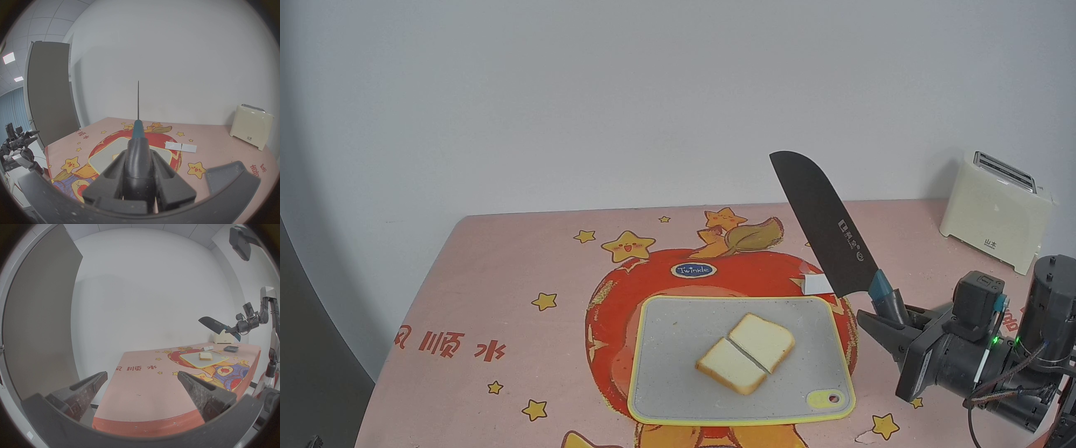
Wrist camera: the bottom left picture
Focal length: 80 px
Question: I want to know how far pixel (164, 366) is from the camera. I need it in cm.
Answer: 33.7 centimeters

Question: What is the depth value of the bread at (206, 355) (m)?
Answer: 0.340 meters

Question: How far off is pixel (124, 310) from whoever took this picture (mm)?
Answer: 650 millimeters

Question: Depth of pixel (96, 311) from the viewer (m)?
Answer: 0.626 meters

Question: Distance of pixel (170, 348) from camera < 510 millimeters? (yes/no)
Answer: no

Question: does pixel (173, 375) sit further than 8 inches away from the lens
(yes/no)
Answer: yes

